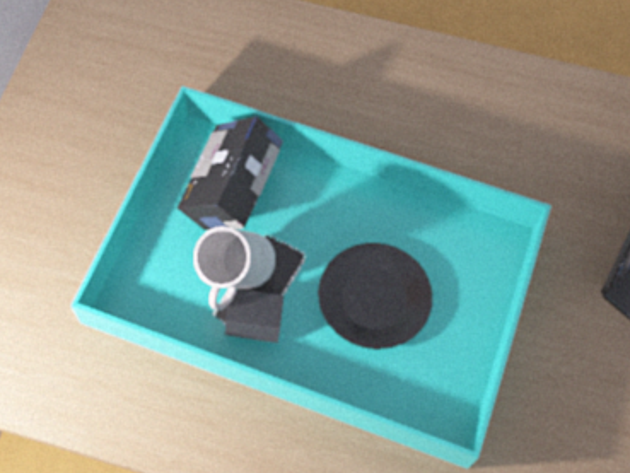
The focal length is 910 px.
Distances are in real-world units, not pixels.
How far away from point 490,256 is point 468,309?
9.6 centimetres

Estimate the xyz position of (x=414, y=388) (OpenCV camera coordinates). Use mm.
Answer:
(143, 220, 1325)

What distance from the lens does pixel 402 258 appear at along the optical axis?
4.571 ft

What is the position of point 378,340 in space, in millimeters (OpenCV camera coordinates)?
(92, 153, 1339)

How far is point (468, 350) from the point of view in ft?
4.437

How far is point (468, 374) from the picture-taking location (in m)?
1.337

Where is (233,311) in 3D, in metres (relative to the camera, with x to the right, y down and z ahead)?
(-0.118, 0.108, 1.307)

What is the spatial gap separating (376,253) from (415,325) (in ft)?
0.418

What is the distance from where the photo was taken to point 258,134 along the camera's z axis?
1.380 metres

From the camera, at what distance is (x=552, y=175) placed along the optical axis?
1486 mm

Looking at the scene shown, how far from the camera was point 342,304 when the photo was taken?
53.94 inches

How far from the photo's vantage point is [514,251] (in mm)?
1423

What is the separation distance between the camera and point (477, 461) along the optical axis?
1287mm

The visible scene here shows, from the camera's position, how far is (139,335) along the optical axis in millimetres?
1290
